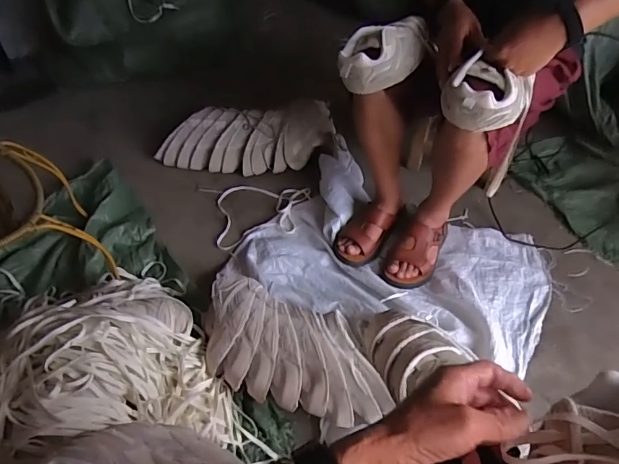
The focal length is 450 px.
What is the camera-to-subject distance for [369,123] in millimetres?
1073

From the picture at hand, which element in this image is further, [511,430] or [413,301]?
[413,301]

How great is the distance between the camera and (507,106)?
83.4 centimetres

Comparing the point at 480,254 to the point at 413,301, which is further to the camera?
the point at 480,254

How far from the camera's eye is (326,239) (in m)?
1.377

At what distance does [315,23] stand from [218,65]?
0.497m

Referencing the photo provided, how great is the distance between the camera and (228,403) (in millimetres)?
955

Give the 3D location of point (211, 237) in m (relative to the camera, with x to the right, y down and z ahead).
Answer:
(-0.327, 0.018, 1.508)

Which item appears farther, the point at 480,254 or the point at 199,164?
the point at 199,164

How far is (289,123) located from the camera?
5.490 feet

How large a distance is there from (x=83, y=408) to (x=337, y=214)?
84.7 centimetres

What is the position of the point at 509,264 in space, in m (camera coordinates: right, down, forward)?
(0.570, 0.093, 1.290)

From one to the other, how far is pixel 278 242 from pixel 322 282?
221mm

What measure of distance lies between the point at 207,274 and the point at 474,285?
0.777 m

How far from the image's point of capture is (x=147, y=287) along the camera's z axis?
3.934ft

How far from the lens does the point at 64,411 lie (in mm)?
728

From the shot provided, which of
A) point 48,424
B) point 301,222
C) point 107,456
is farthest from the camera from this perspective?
point 301,222

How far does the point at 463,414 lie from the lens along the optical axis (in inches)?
12.05

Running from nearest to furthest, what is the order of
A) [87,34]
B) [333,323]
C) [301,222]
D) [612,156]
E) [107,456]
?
[107,456] → [333,323] → [301,222] → [612,156] → [87,34]

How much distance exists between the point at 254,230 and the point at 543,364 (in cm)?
90.5

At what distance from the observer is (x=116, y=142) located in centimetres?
200.9

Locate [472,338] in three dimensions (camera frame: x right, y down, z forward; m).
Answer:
(0.394, 0.258, 1.091)

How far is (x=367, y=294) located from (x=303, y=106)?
2.672 feet
